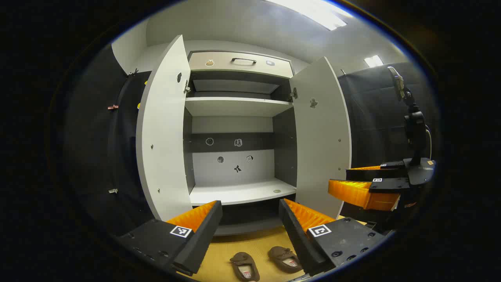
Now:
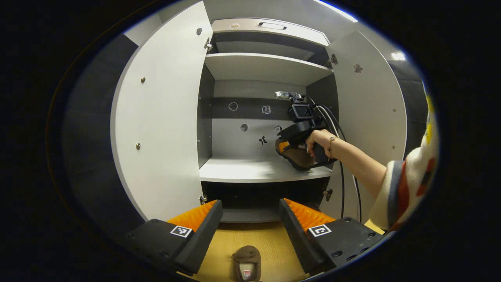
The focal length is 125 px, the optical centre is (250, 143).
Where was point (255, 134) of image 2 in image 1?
[230, 165]
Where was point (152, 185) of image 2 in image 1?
[166, 212]
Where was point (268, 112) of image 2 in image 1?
[240, 145]
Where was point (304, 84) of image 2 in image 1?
[270, 115]
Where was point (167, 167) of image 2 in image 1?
[172, 198]
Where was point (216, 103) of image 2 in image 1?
[194, 140]
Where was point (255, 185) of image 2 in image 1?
[236, 206]
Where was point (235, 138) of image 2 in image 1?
[213, 169]
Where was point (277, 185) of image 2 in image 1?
[254, 204]
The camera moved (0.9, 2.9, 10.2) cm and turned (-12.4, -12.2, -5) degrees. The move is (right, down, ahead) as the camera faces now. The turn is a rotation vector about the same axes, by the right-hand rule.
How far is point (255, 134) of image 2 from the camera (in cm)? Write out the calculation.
In image 1: (230, 165)
Lens distortion: small
With the camera's turn undone = (230, 165) rotated by (12.4, 12.2, 5) degrees = (256, 137)
Shift in y = 137 − 134 = 3 px, too small to triangulate
Estimated depth ≈ 62.9 cm
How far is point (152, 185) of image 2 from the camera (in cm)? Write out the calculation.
In image 1: (166, 212)
Lens distortion: too large to triangulate
Estimated depth ≈ 13.5 cm
